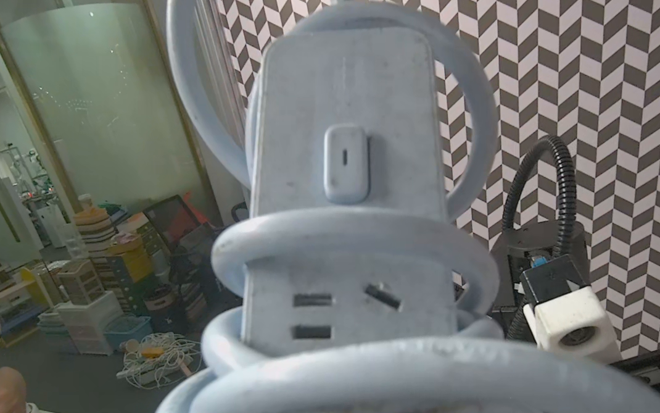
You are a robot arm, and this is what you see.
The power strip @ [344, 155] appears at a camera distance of nine centimetres.
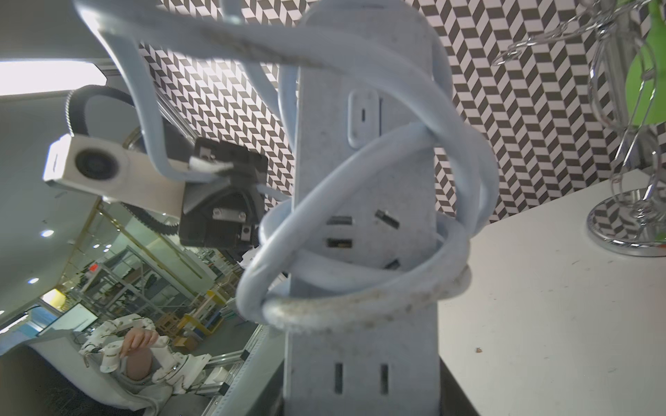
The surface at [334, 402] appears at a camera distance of seven centimetres.
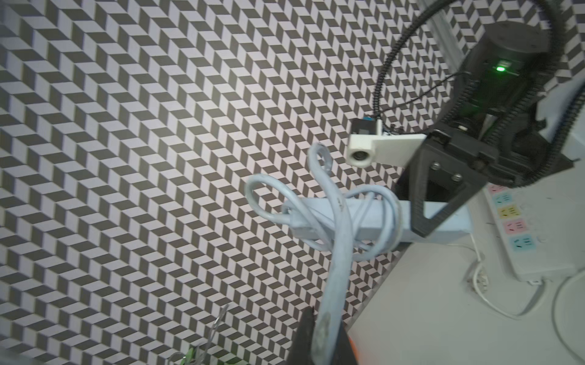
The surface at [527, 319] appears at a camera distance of thirty-five centimetres.
